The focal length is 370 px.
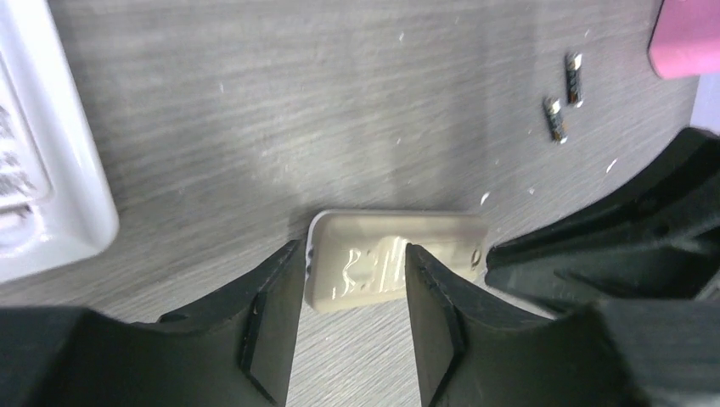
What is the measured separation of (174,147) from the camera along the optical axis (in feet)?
0.444

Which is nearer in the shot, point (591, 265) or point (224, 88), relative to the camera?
point (224, 88)

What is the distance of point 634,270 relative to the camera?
0.169 m

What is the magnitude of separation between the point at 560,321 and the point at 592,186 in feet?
1.324

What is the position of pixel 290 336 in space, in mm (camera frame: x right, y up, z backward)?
(-23, -44, -123)

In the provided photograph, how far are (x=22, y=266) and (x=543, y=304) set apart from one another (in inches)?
8.48

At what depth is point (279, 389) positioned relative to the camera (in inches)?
4.15

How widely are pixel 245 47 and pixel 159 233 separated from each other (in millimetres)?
79

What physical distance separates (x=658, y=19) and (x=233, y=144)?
46.2 cm

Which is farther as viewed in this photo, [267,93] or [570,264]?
[570,264]

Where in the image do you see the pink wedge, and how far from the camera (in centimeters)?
(688,34), 36.2 centimeters

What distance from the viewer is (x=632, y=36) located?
1.167ft

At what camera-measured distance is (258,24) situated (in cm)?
14.3

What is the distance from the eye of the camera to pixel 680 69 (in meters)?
0.402

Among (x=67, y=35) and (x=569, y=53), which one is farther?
(x=569, y=53)

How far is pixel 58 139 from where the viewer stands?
0.329 ft

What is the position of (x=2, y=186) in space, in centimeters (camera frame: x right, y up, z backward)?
(-9.2, 0.5, -9.4)

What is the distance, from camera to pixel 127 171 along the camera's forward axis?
128 mm
